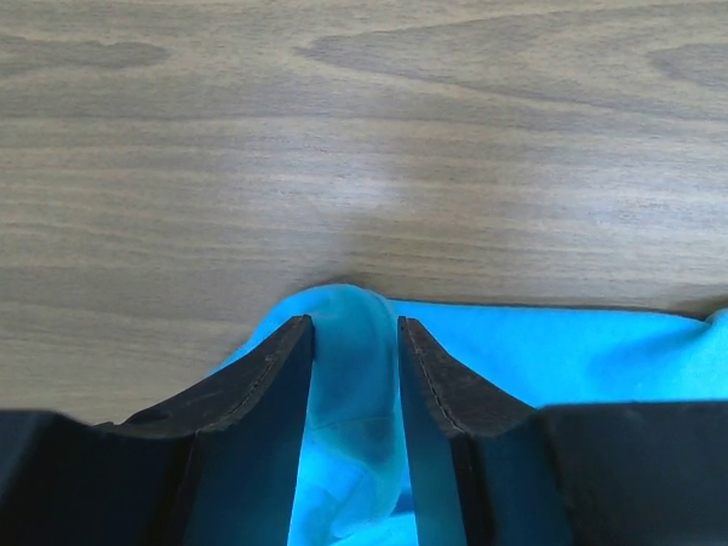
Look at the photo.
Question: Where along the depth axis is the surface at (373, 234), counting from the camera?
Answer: 18.1 centimetres

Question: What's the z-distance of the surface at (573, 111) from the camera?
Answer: 16.5 centimetres

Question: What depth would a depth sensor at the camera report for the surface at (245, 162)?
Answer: 18.2 centimetres

